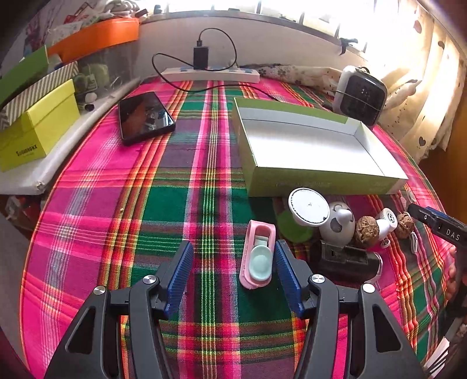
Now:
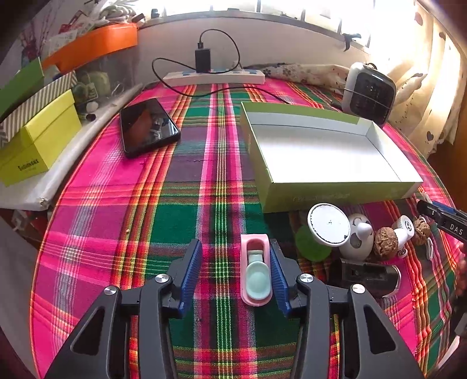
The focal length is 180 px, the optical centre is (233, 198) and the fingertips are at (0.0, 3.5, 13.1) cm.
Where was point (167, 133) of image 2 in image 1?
[162, 125]
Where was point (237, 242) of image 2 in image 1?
[222, 222]
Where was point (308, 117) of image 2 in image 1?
[298, 115]
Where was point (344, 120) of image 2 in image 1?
[333, 119]
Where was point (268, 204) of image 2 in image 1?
[252, 187]
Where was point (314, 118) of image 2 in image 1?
[304, 116]
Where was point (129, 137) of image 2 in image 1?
[127, 126]
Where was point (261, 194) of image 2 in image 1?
[246, 179]
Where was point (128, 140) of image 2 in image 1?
[126, 128]
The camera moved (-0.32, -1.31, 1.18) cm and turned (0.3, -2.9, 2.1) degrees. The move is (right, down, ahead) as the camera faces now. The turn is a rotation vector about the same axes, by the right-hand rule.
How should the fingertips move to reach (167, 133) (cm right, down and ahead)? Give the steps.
Match in image 1: (162, 125)
Lens distortion: too large to triangulate
Depth by eye ≈ 20.3 cm
Right of the camera ≈ -8.2 cm
Down from the camera ≈ -8.0 cm
From the fingertips = (right, down, depth) − fingertips = (-8.2, -8.0, 20.3) − (0.0, 3.5, 13.1) = (-8.2, -11.5, 7.2) cm
Would the fingertips close on that exact spot? no
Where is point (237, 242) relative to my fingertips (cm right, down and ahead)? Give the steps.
Match in image 1: (222, 222)
Lens distortion: small
Without the rotation = (222, 222) rotated by (-0.3, 2.9, -2.1) degrees = (232, 223)
Parallax in y = 223 − 242 = -19 px
Pixels from centre = 223 − 198 = 25 px
Depth = (focal length × move down − pixels from centre × move ahead) ÷ parallax = (180 × (-1.31) − 25 × 1.18) ÷ (-19) = (-235.8 − 29.5) ÷ (-19) = -265.3 ÷ (-19) = 14.0 cm
Right of the camera = (x − centre x) × depth ÷ focal length = (237 − 233) × 14.0 ÷ 180 = 0.3 cm
Down from the camera = (y − centre y) × depth ÷ focal length = (242 − 198) × 14.0 ÷ 180 = 3.4 cm
From the fingertips = (right, down, depth) − fingertips = (0.3, 3.4, 14.0) − (0.0, 3.5, 13.1) = (0.3, -0.1, 0.9) cm
Would the fingertips close on that exact spot? maybe
